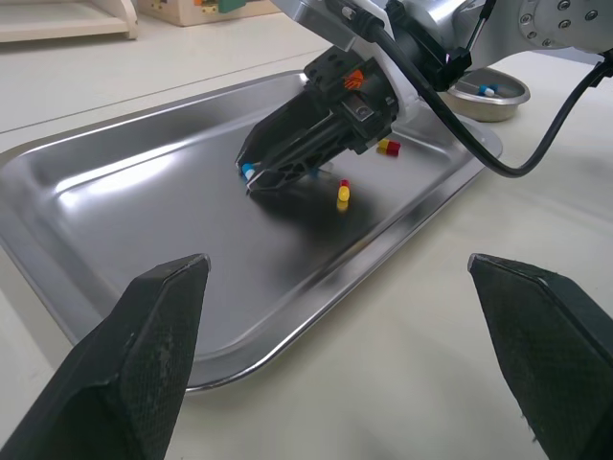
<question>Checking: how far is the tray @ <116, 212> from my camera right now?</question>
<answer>0.217 metres</answer>
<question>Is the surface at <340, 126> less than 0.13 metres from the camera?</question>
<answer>No</answer>
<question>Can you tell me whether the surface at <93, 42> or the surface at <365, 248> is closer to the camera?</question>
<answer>The surface at <365, 248></answer>
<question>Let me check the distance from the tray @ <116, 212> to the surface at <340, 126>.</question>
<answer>0.139 metres</answer>
